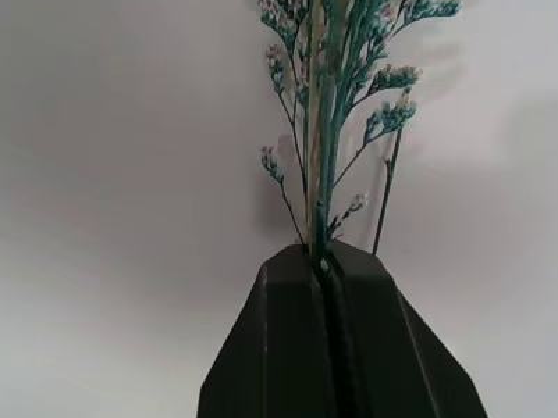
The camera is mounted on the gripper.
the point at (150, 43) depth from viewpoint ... 10.3 centimetres
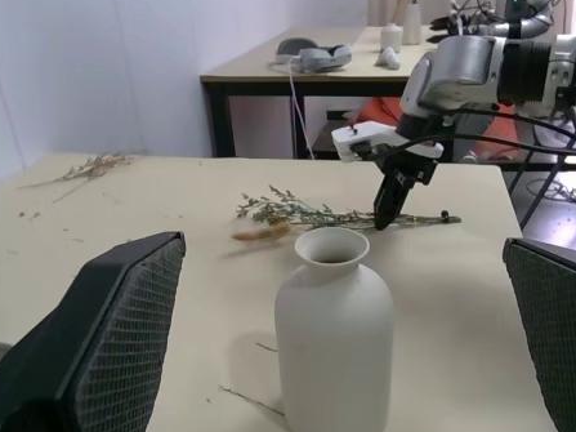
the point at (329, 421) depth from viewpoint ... 30.9 centimetres
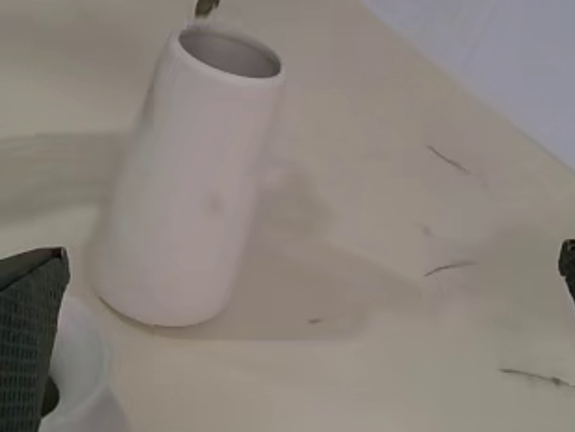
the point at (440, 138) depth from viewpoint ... 67.5 centimetres
